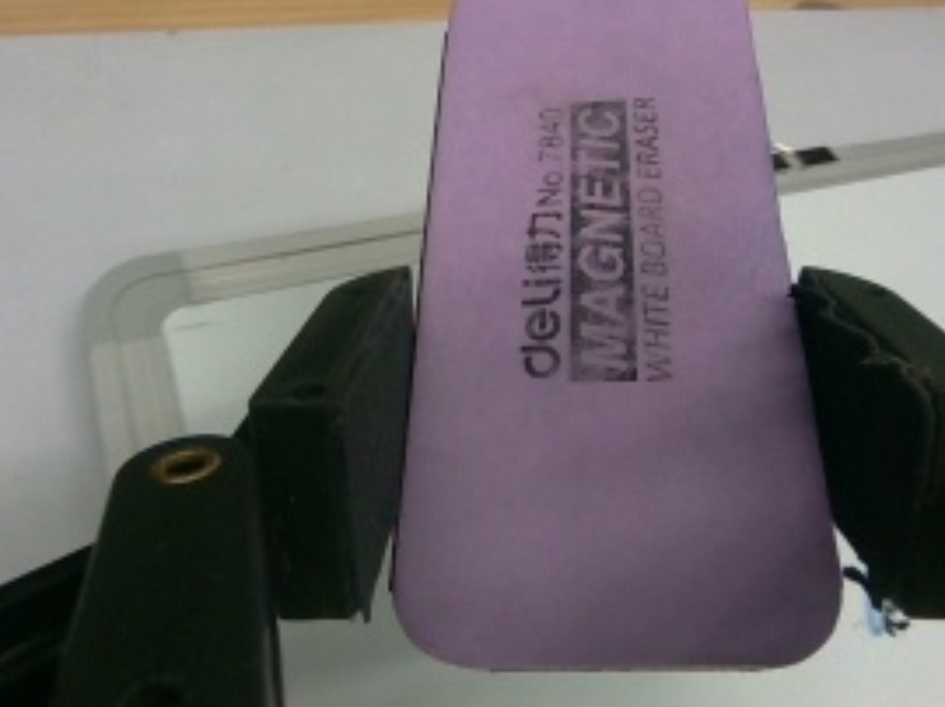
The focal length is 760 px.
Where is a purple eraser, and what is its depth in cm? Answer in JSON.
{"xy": [617, 540], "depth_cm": 8.4}
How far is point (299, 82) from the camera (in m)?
0.268
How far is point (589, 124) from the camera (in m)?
0.106
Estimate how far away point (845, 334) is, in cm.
8.4
